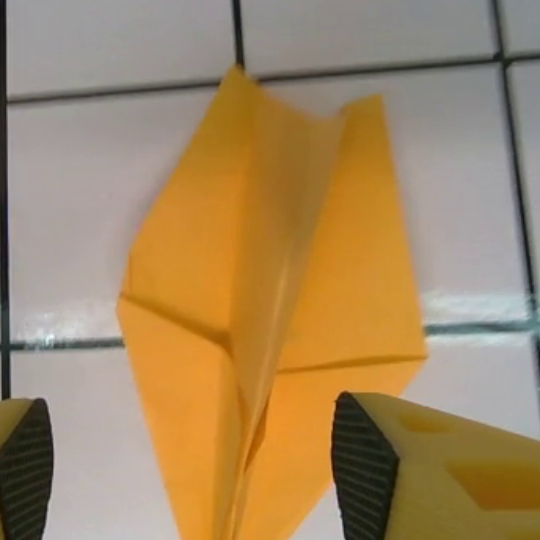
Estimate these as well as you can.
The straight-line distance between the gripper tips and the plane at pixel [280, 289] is 5.2 inches.
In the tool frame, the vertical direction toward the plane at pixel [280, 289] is down.
